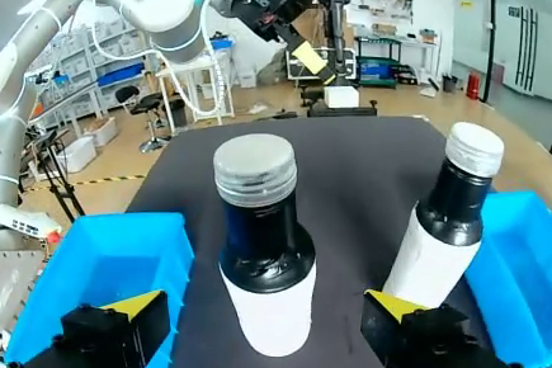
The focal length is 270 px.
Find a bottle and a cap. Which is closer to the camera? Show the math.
Bottle: pixel (439, 246), depth ~ 16.1 cm
Cap: pixel (254, 165), depth ~ 11.6 cm
Comparison: 11.6 < 16.1
Answer: cap
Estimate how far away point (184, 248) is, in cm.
29.7
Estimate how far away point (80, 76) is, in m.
3.380
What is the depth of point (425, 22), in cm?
323.4
